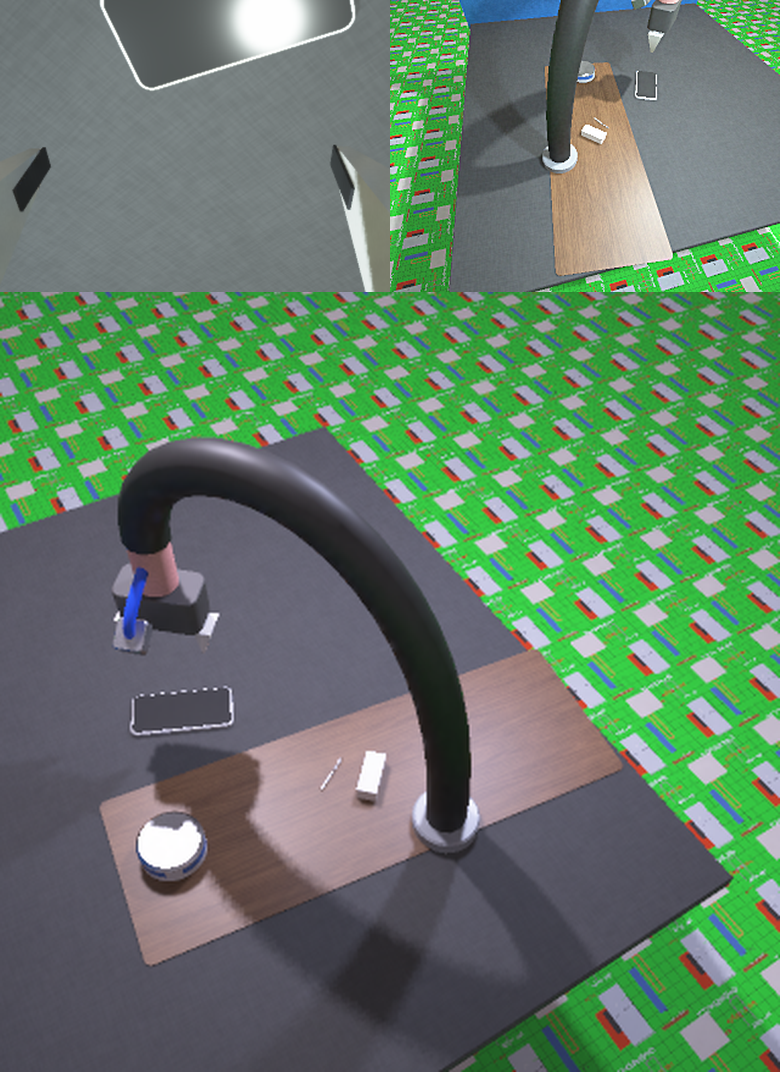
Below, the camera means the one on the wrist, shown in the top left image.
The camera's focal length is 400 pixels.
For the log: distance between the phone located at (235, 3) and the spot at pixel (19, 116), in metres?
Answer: 0.173
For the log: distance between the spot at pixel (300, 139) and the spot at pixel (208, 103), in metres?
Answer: 0.074
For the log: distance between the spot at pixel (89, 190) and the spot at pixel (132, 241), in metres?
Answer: 0.064
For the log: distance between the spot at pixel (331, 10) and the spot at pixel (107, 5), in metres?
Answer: 0.133
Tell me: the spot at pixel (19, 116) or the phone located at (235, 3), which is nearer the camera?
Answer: phone located at (235, 3)
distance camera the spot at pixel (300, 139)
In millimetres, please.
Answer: 288
